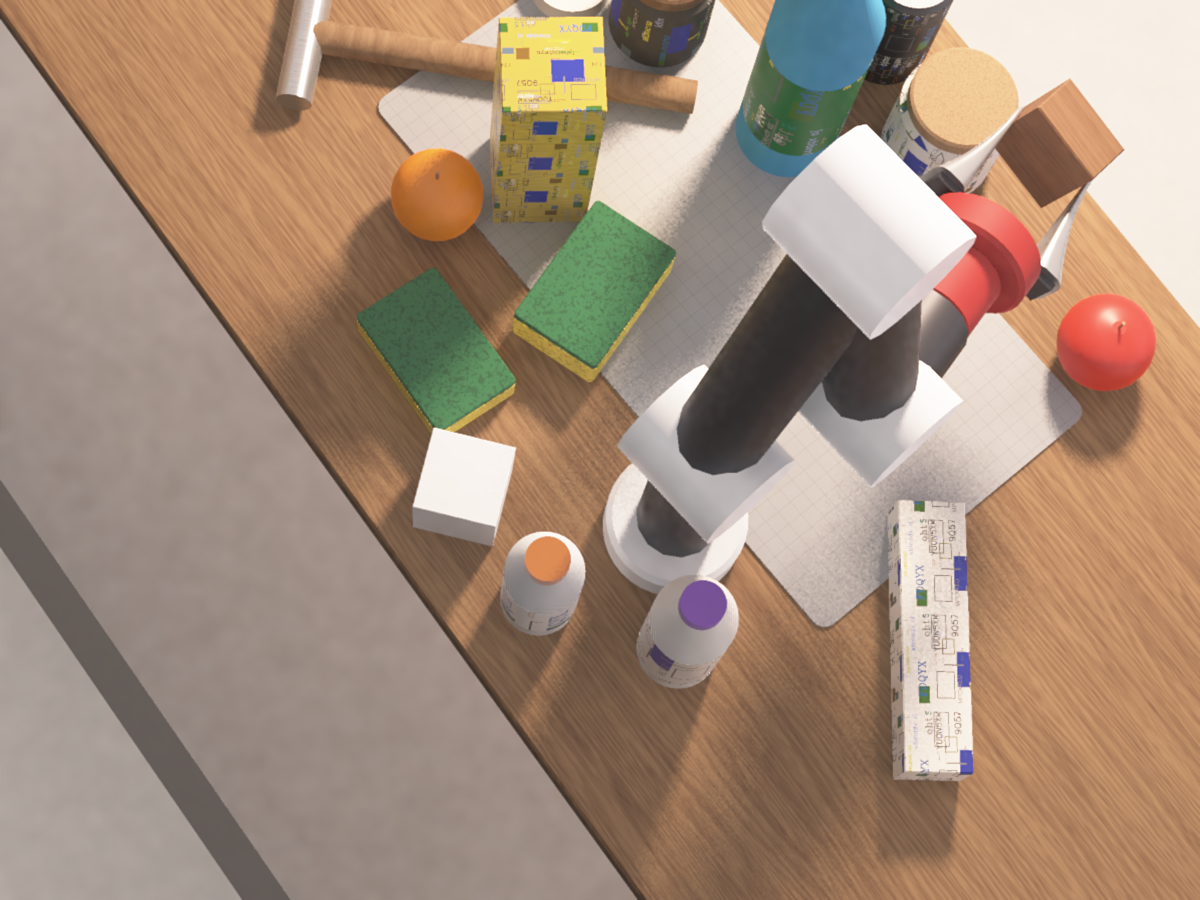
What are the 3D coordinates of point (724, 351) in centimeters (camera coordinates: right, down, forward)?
(7.2, -5.7, 129.2)

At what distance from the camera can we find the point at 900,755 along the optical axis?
5.001 feet

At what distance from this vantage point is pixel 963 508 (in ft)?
5.124

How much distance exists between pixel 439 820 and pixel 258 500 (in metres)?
0.393

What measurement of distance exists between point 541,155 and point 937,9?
0.305m

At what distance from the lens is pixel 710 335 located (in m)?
1.624

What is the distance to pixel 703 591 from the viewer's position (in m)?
1.419

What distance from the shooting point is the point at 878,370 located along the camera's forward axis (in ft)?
4.117

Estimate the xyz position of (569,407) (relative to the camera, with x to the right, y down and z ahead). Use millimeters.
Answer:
(-22, -30, 1604)

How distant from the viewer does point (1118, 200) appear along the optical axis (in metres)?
2.573

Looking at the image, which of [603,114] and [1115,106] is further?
[1115,106]

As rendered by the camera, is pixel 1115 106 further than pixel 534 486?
Yes

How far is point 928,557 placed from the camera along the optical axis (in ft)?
5.086

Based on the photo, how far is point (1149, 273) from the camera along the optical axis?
1667 millimetres

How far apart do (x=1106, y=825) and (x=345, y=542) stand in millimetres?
1060

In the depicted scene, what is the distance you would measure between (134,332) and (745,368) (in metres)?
1.317

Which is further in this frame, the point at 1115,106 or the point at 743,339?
the point at 1115,106

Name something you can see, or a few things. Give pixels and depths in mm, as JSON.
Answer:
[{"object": "bottle", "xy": [687, 631], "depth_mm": 1434}]
